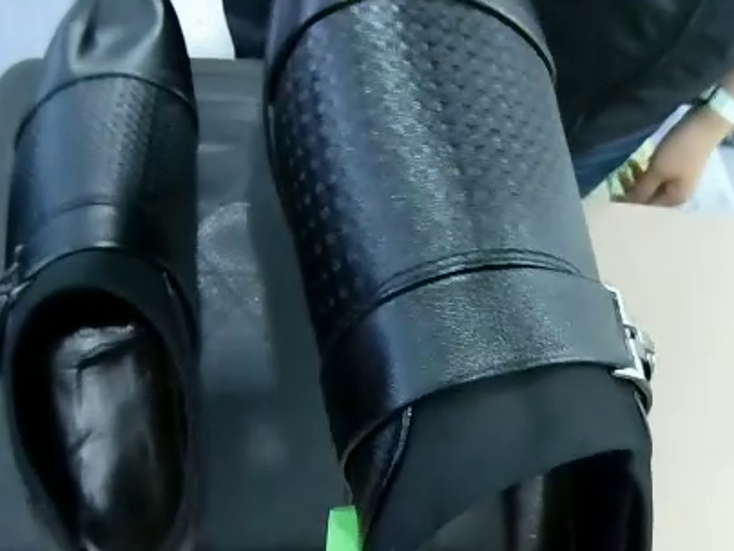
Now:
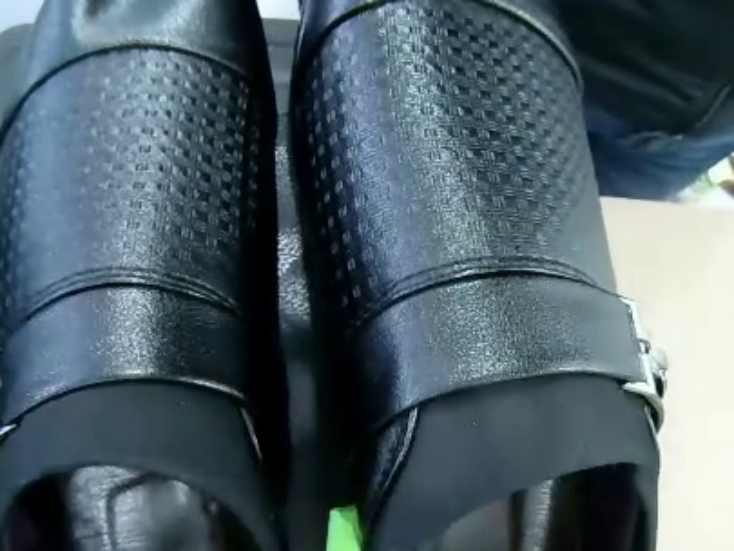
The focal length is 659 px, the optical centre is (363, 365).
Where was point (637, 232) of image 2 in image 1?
hidden
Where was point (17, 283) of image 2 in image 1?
[37, 206]
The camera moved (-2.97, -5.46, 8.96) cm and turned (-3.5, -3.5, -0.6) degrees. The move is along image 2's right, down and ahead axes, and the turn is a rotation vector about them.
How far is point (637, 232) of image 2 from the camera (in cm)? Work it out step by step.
In image 1: hidden, so can't triangulate
Depth ≈ 35.0 cm
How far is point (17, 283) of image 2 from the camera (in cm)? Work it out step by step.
In image 1: (37, 206)
Lens distortion: too large to triangulate
Depth ≈ 12.9 cm
